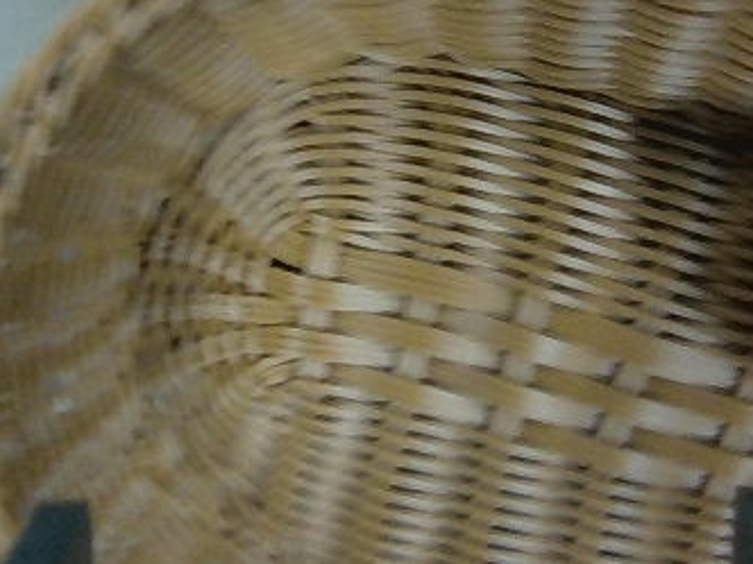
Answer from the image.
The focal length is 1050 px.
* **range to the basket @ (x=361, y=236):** 30.4 cm
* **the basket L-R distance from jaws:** left: 0.3 cm
